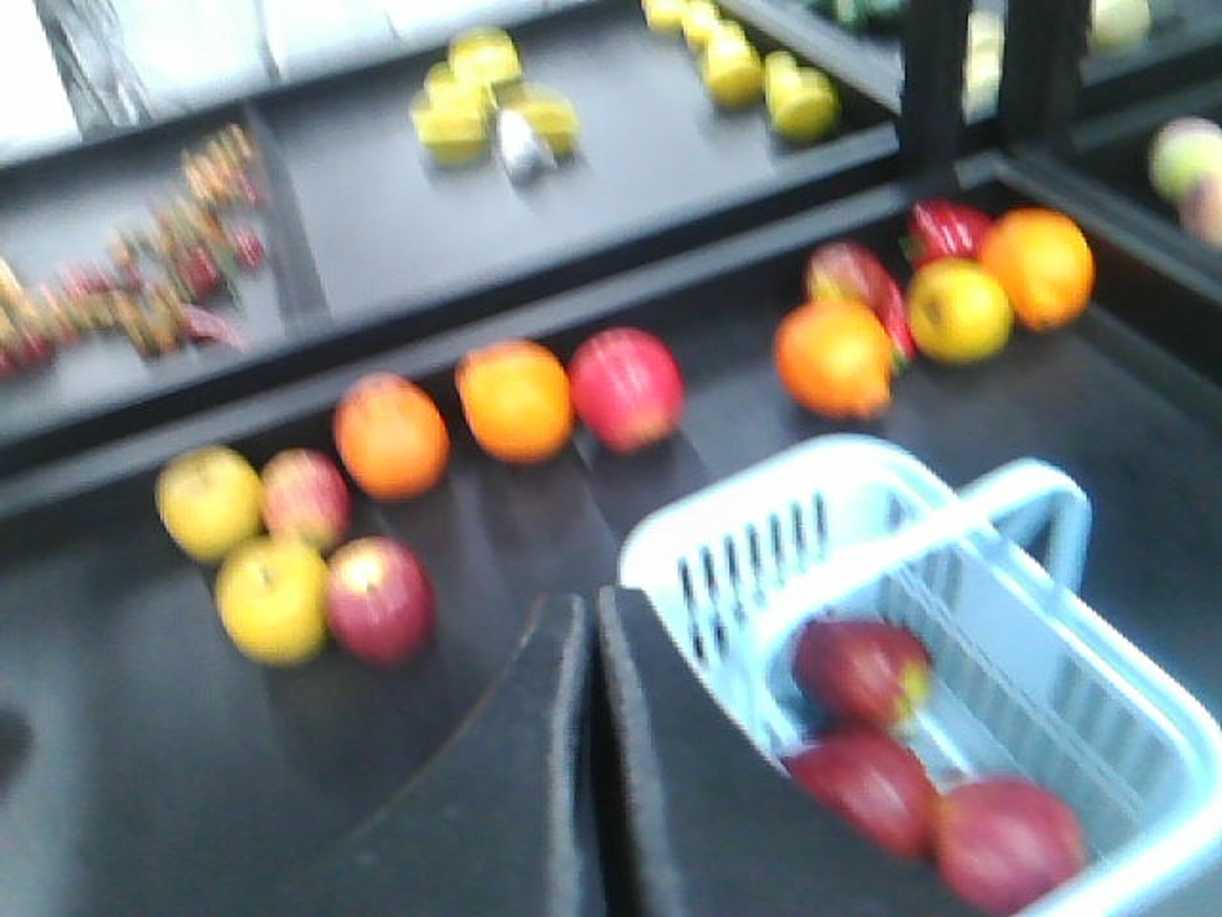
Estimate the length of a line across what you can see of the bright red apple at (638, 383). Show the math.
Real size: about 9.2 cm
Endpoints: (575, 405), (678, 371)
Size in pixels = sqrt((678 - 575)^2 + (405 - 371)^2) = 108 px
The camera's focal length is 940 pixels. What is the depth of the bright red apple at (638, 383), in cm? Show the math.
Depth = focal length * real size / size in pixels = 940 * 9.2 / 108 = 80.1 cm
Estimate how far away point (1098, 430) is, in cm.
76.1
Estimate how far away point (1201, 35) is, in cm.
108.3
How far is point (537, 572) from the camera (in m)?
0.740
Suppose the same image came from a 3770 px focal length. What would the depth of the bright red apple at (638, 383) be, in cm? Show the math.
Depth = focal length * real size / size in pixels = 3770 * 9.2 / 108 = 321.1 cm
